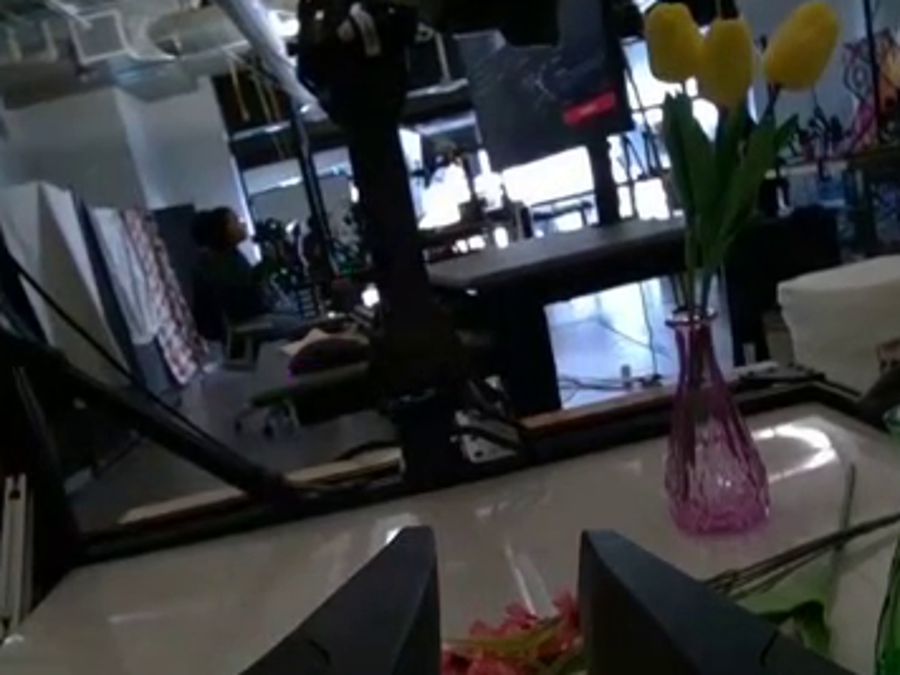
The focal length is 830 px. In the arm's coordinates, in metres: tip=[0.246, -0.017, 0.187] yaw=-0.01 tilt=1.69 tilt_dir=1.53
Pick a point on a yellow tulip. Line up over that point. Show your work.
Yellow tulip: at (802, 41)
Spot straight below the gripper: below the picture
Offset right in the picture ~ 0.217 m
Offset up in the picture ~ 0.376 m
Picture right, in the arm's axes = (cos(yaw), sin(yaw)) = (cos(-0.01), sin(-0.01)) = (1.000, -0.010)
Picture up, in the arm's axes = (-sin(yaw), cos(yaw)) = (0.010, 1.000)
Move = offset right * picture right + offset up * picture up = 0.217 * (1.000, -0.010) + 0.376 * (0.010, 1.000) = (0.221, 0.374) m
Target = tip + move = (0.246, -0.017) + (0.221, 0.374) = (0.467, 0.357) m
Length of the move = sqrt(0.221**2 + 0.374**2) = 0.434 m
Lined up already (within 0.02 m)? 0.434 >= 0.02, so no
